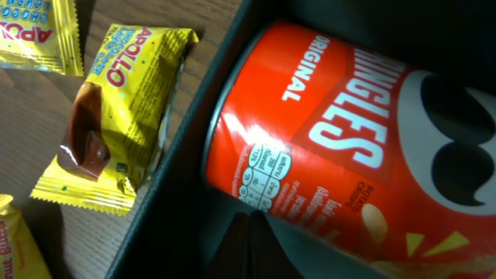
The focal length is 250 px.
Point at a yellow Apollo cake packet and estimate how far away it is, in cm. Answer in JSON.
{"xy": [94, 175], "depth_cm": 12.0}
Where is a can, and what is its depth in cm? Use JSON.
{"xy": [350, 146], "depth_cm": 7.5}
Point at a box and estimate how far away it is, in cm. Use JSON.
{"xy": [431, 33], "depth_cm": 11.8}
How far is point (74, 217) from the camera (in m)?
0.154
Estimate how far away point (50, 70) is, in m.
0.165
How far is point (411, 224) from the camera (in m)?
0.072
